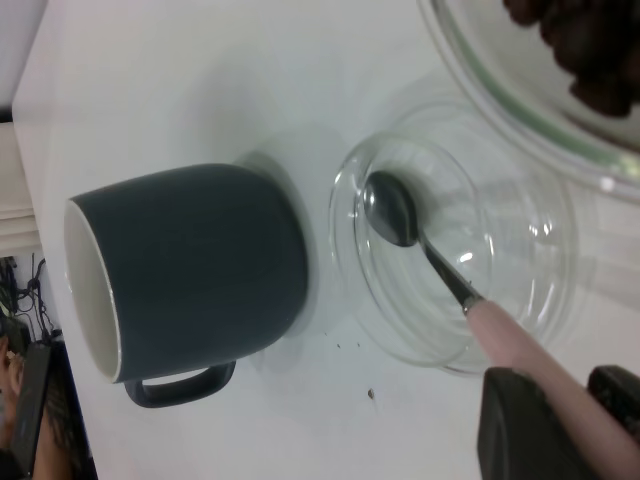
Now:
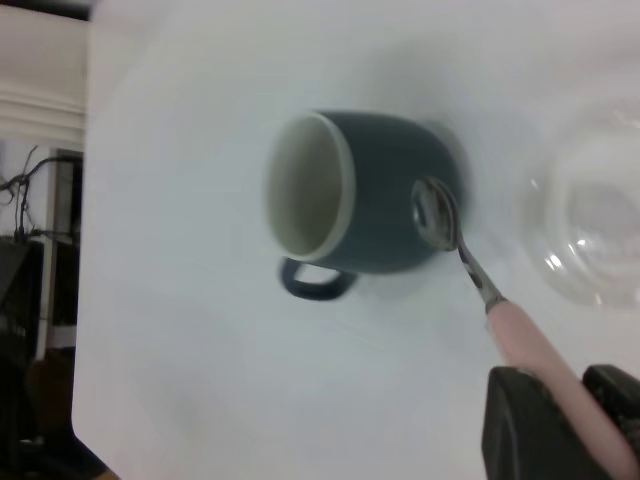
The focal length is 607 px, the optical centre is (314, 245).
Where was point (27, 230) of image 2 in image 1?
[49, 331]
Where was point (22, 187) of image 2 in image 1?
[35, 290]
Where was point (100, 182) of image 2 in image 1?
[59, 280]
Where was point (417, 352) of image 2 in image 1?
[323, 435]
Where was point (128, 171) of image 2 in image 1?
hidden
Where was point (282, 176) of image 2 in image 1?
[84, 274]
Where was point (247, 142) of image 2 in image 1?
hidden
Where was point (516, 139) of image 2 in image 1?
[330, 155]
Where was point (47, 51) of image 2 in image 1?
out of view
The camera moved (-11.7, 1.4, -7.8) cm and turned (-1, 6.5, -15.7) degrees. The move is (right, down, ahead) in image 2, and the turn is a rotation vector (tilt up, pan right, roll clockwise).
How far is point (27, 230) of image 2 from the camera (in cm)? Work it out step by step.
Match in image 1: (49, 331)
Lens distortion: small
Corrected for the turn = (49, 331) rotated by (1, -6.5, 15.7) degrees = (-50, 236)
Parallax in x = -50 - 27 = -77 px
Pixels from centre = -50 - 314 = -364 px
Depth = (focal length · move right - pixels from centre · move ahead) / parallax = (607 · (-11.7) - (-364) · (-7.8)) / (-77) = (-7101.9 - 2839.2) / (-77) = -9941.1 / (-77) = 129.1 cm
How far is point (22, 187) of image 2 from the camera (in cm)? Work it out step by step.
Match in image 1: (35, 290)
Lens distortion: small
Corrected for the turn = (35, 290) rotated by (1, -6.5, 15.7) degrees = (-53, 190)
Parallax in x = -53 - 22 = -75 px
Pixels from centre = -53 - 314 = -367 px
Depth = (focal length · move right - pixels from centre · move ahead) / parallax = (607 · (-11.7) - (-367) · (-7.8)) / (-75) = (-7101.9 - 2862.6) / (-75) = -9964.5 / (-75) = 132.9 cm
